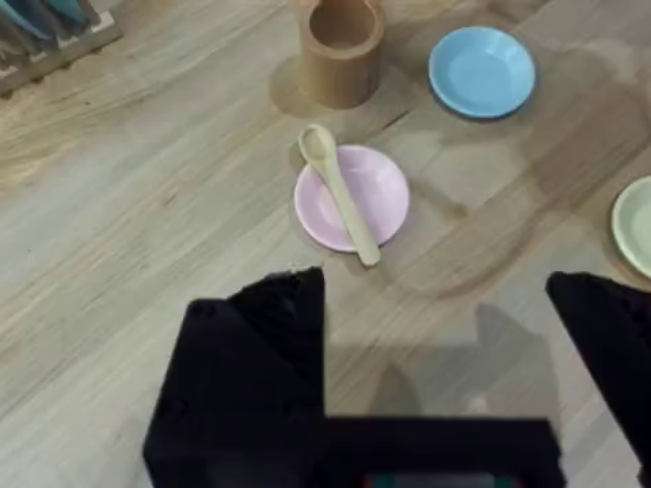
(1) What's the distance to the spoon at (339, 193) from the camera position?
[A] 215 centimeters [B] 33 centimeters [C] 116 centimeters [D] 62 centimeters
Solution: B
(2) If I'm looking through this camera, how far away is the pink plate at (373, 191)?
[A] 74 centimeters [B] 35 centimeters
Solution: B
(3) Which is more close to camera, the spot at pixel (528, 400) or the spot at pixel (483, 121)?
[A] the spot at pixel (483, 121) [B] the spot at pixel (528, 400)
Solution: B
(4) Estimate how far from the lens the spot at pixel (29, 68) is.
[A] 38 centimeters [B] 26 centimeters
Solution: A
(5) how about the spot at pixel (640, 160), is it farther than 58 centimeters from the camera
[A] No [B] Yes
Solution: A
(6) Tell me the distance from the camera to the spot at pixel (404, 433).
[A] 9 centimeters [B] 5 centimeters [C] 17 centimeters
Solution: A
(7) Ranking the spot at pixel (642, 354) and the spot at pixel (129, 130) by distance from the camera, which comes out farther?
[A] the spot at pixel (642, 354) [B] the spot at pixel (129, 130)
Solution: B
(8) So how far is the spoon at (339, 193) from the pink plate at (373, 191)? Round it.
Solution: 3 centimeters
